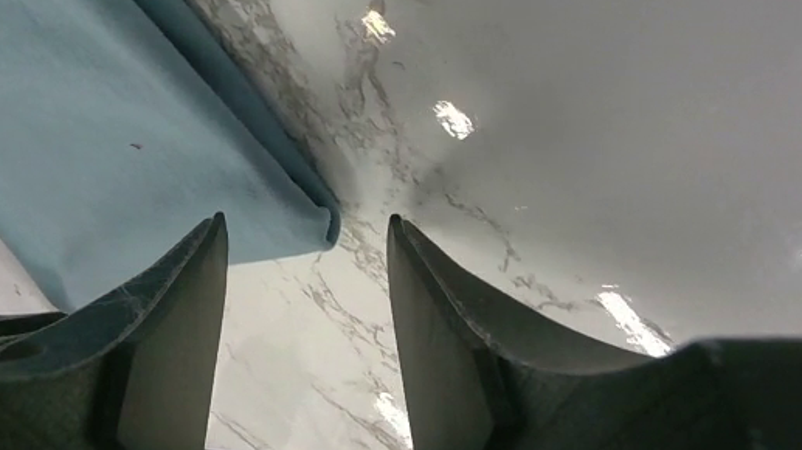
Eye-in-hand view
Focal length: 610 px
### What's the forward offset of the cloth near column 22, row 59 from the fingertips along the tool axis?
7.2 centimeters

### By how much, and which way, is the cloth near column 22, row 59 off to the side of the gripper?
left by 9.5 centimeters

